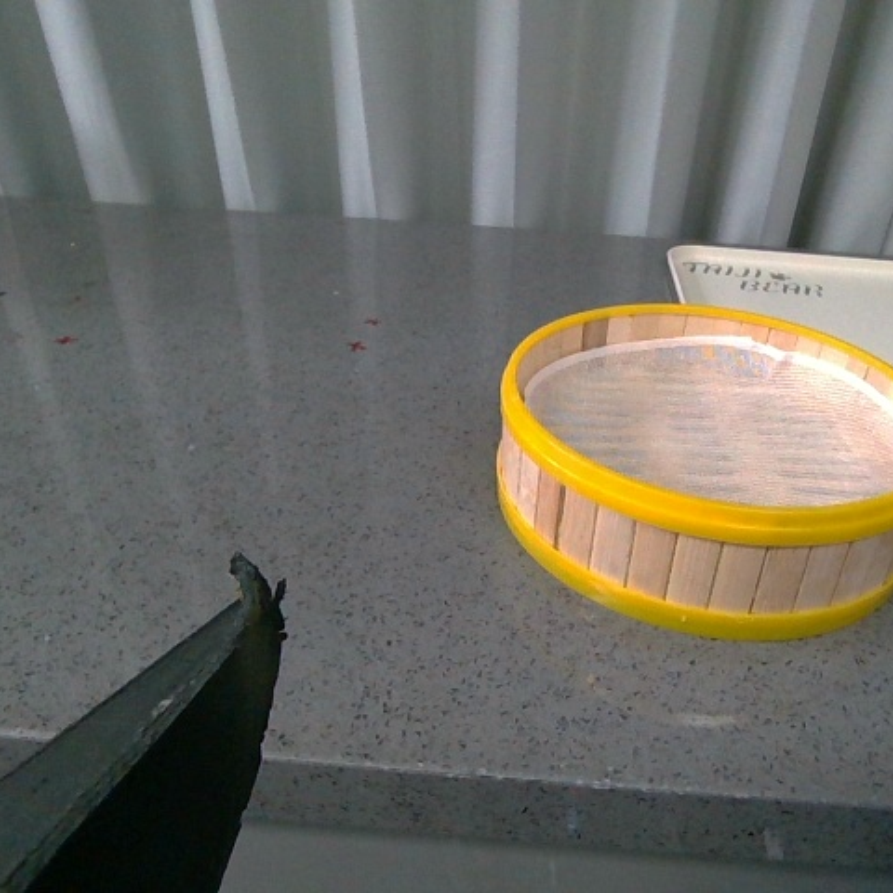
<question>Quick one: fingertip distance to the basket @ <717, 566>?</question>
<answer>Estimated at 0.210 m.</answer>
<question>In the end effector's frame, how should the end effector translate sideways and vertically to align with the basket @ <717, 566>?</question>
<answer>It's 0.072 m to the right and 0.117 m down in the gripper's frame.</answer>
